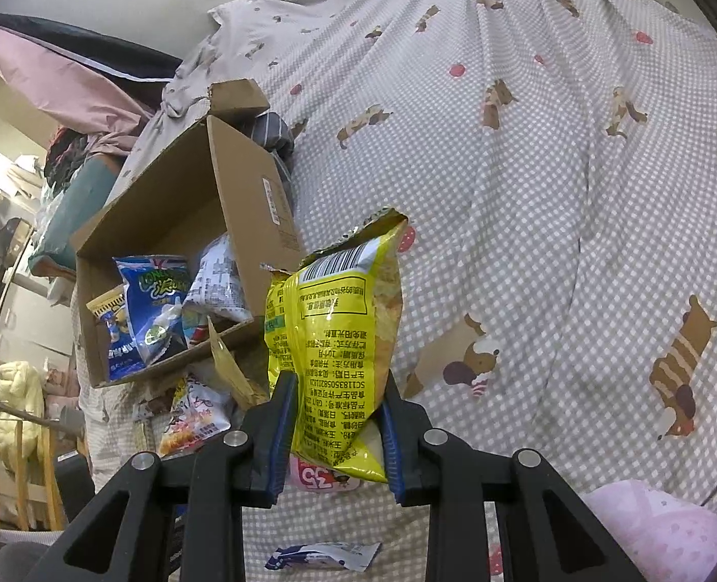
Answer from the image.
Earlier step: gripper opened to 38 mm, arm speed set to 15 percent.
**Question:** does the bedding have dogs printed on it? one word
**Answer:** Yes

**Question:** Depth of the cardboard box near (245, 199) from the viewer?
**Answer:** 22.9 cm

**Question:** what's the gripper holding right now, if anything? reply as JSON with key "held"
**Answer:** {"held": "yellow snack bag"}

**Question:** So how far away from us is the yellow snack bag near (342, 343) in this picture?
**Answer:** 9.7 cm

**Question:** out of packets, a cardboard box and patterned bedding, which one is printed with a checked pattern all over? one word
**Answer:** Bedding

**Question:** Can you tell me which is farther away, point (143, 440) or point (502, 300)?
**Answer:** point (143, 440)

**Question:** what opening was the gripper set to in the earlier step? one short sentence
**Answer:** The gripper was opened to 38 mm.

